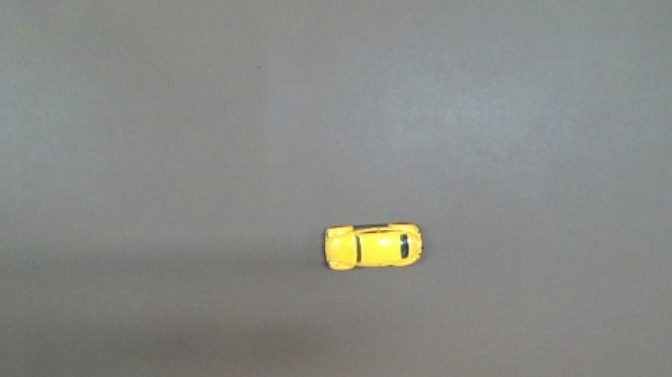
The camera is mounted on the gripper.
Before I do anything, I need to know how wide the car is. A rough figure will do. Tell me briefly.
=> 4 centimetres
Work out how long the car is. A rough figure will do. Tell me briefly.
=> 10 centimetres or so.
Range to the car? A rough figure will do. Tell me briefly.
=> It's about 59 centimetres away.
